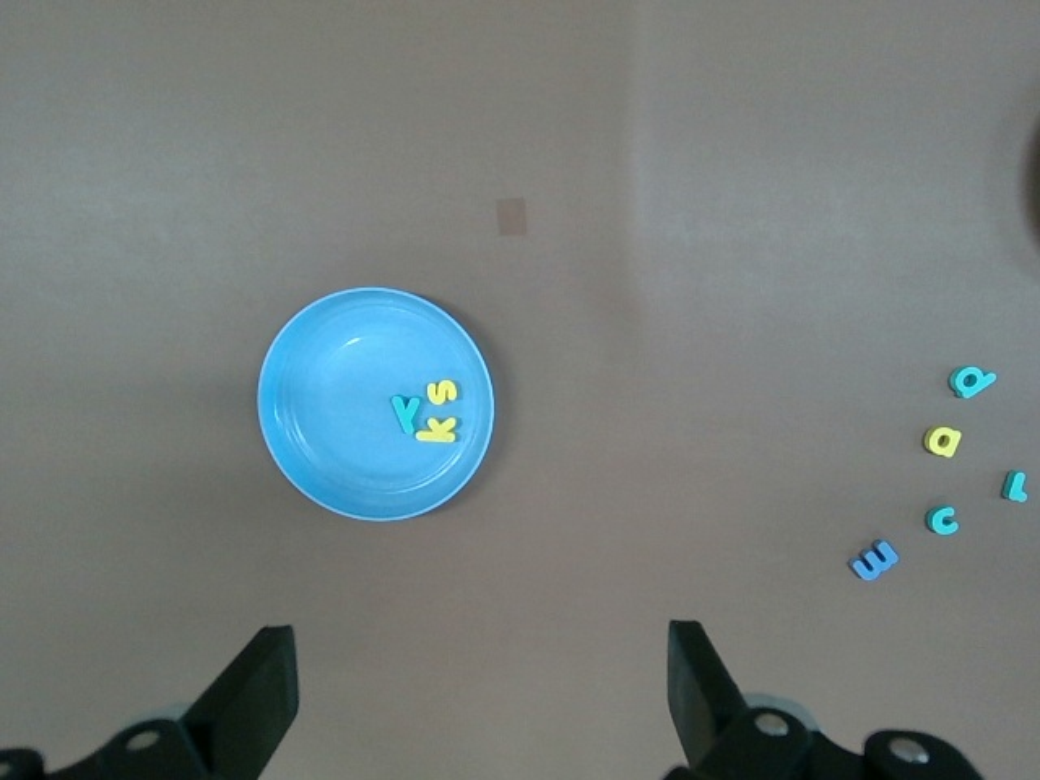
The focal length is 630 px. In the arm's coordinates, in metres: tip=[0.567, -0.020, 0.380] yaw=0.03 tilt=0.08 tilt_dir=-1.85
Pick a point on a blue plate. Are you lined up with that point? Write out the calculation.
Blue plate: at (359, 369)
Going straight down, the gripper lands at: (524, 395)
Gap right in the picture ~ -0.141 m
Gap up in the picture ~ 0.025 m
Picture right, in the arm's axes = (cos(yaw), sin(yaw)) = (cos(0.03), sin(0.03)) = (1.000, 0.030)
Picture up, in the arm's axes = (-sin(yaw), cos(yaw)) = (-0.030, 1.000)
Move = gap right * picture right + gap up * picture up = -0.141 * (1.000, 0.030) + 0.025 * (-0.030, 1.000) = (-0.142, 0.021) m
Target = tip + move = (0.567, -0.020) + (-0.142, 0.021) = (0.425, 0.001) m
Length of the move = sqrt((-0.142)**2 + 0.021**2) = 0.144 m
Lined up (within 0.02 m)? 0.144 >= 0.02, so no
